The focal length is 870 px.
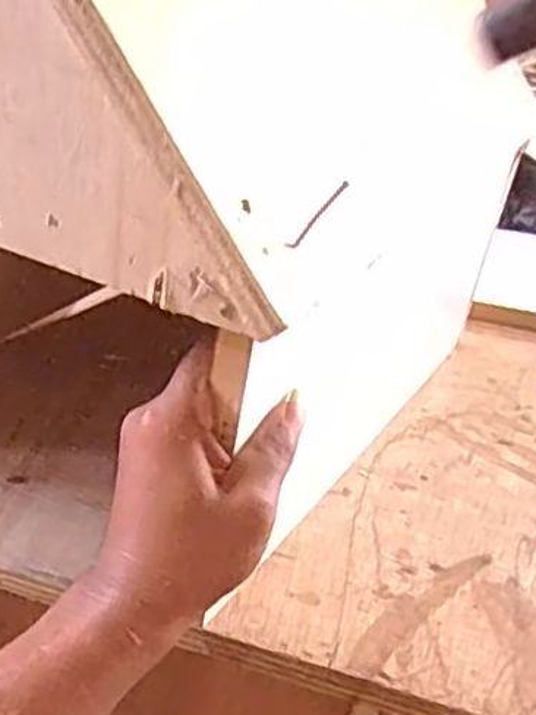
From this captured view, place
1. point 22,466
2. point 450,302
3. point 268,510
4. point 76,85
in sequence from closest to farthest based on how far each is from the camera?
point 76,85
point 268,510
point 22,466
point 450,302

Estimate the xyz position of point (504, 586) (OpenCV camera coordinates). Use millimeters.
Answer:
(131, 129, 490)

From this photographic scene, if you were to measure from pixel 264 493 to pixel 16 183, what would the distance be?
167 mm

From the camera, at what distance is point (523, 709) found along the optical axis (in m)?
0.407

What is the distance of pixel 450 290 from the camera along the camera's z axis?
756 millimetres

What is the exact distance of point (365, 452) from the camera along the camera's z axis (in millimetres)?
604

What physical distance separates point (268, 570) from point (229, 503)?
0.126 metres

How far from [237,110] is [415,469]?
301 mm

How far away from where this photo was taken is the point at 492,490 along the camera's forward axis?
58.1 centimetres

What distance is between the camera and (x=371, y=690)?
41.1 cm

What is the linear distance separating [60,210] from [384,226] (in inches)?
16.49

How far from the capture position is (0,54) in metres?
0.340

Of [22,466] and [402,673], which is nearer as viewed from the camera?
[402,673]

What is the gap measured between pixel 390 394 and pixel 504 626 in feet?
0.844

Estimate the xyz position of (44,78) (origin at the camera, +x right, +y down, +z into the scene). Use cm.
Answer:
(-8.6, -10.6, 33.6)

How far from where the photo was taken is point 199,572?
0.360 meters

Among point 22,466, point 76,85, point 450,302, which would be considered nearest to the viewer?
point 76,85

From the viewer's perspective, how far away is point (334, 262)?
0.733 metres

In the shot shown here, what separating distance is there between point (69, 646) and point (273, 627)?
0.125 meters

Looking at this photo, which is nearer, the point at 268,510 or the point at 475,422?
the point at 268,510

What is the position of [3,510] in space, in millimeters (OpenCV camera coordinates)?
(-154, 90, 487)

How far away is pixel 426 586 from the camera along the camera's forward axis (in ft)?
1.573

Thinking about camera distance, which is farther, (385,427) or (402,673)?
(385,427)
